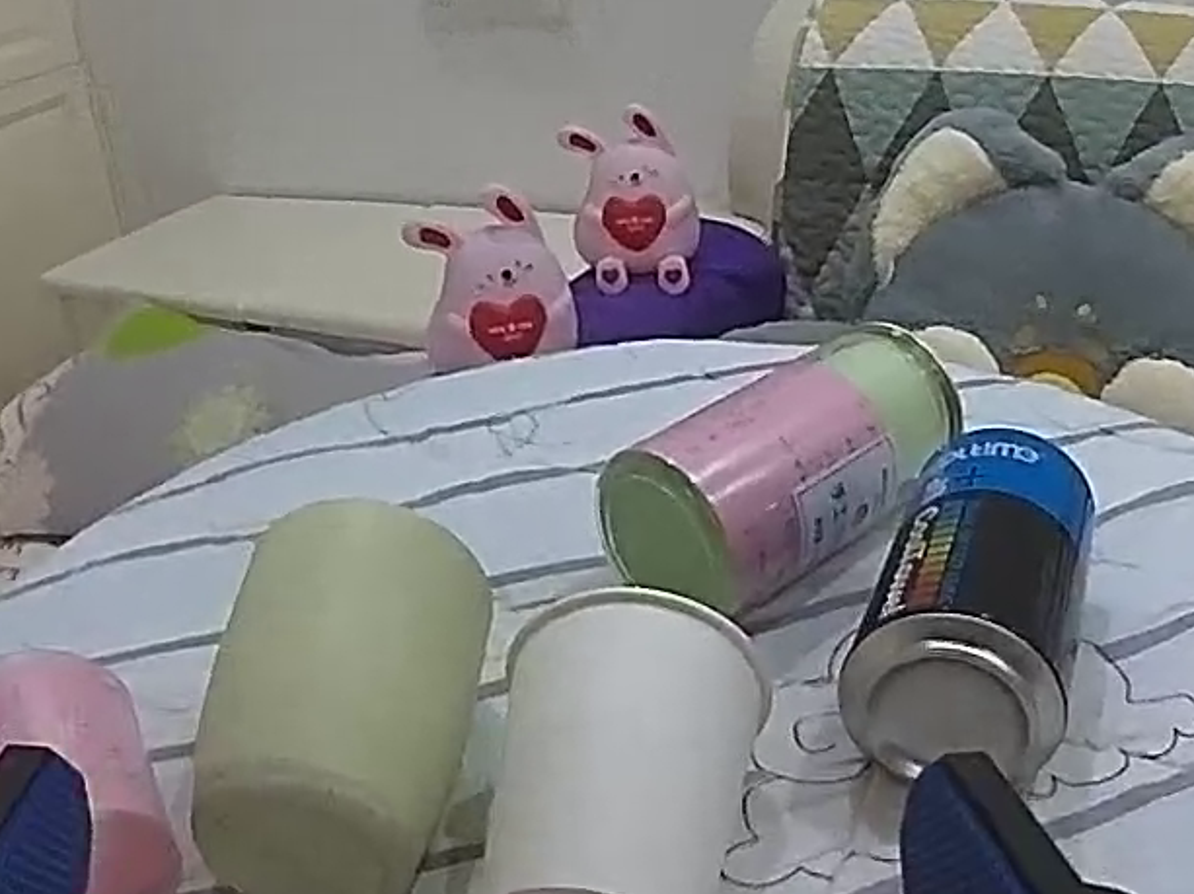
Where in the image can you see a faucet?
faucet not found
what depth is the white paper cup at
Measure in inches. Round it. Write numbers in words.
eleven inches
Find a dark spray can and give the pixel.
x=978, y=608
Locate a pink-and-green can with one point.
x=783, y=472
